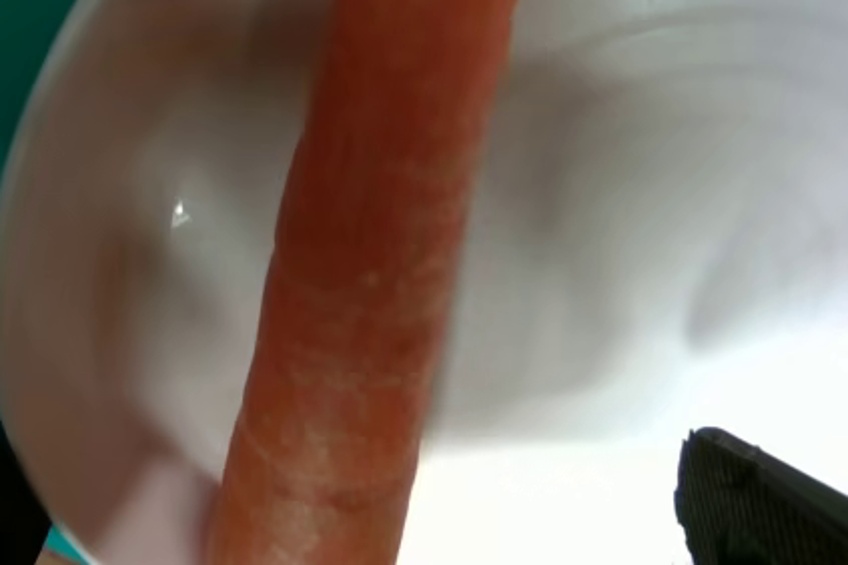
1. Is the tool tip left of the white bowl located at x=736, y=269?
Yes
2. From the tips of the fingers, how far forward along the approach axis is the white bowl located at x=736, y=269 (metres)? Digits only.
0.018
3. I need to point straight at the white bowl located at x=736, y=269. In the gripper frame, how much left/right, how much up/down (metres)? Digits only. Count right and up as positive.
(0.059, 0.020)
